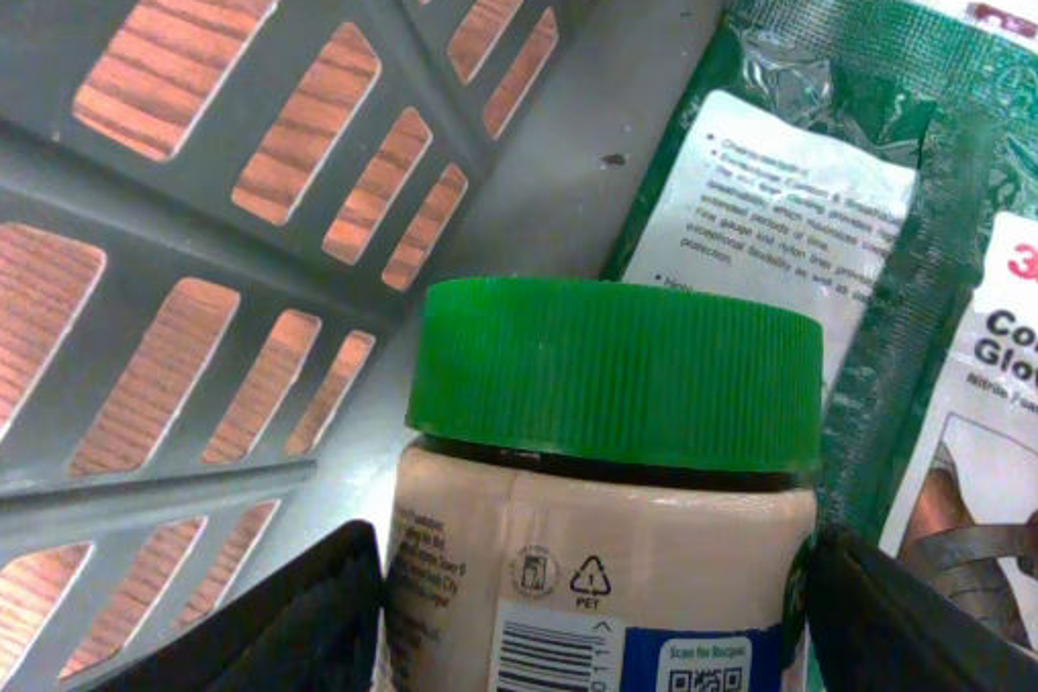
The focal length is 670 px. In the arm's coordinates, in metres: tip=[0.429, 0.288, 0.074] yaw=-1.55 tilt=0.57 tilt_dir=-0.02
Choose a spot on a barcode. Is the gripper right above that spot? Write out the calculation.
Barcode: pixel (556, 652)
Where the gripper would land: (580, 560)
Offset right in the image ≈ -0.003 m
Offset up in the image ≈ -0.004 m
Image right, in the arm's axes = (cos(yaw), sin(yaw)) = (cos(-1.55), sin(-1.55)) = (0.021, -1.000)
Image up, in the arm's axes = (-sin(yaw), cos(yaw)) = (1.000, 0.021)
Move = offset right × image right + offset up × image up = -0.003 × (0.021, -1.000) + (-0.004) × (1.000, 0.021) = (-0.004, 0.003) m
Target = tip + move = (0.429, 0.288) + (-0.004, 0.003) = (0.425, 0.291) m
Distance to move = √((-0.004)² + 0.003²) = 0.005 m
Lined up (within 0.02 m)? 0.005 < 0.02, so yes
